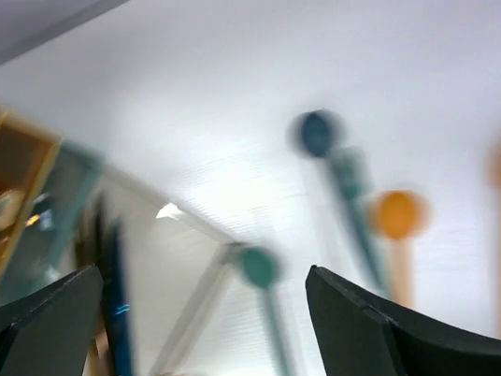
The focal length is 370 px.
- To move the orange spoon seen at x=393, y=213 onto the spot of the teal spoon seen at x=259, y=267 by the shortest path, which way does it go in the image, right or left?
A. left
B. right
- A. left
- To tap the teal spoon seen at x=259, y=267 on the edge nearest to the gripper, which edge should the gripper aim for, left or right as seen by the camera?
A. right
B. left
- B. left
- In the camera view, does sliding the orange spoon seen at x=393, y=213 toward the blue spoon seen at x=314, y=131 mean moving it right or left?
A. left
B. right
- A. left
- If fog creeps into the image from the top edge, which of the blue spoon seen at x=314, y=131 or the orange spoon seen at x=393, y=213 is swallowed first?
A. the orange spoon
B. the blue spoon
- B. the blue spoon
